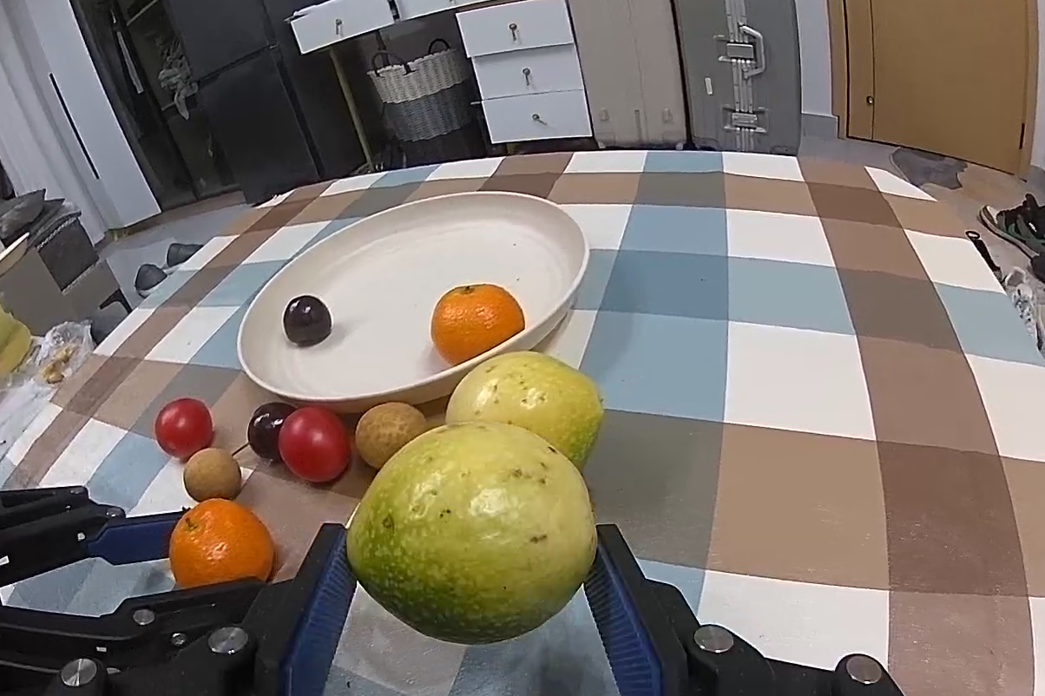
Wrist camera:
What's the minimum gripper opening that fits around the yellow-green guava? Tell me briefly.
Approximately 4.3 cm.
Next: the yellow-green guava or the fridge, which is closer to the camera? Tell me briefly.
That would be the yellow-green guava.
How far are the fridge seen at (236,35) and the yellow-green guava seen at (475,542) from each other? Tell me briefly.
Around 256.8 cm, point to point.
